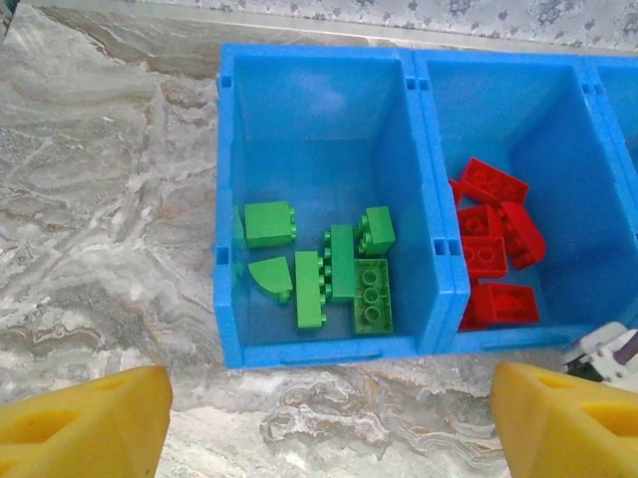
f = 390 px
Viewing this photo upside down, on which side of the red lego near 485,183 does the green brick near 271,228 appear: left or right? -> right
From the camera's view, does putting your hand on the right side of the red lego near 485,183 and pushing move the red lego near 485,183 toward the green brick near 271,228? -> yes
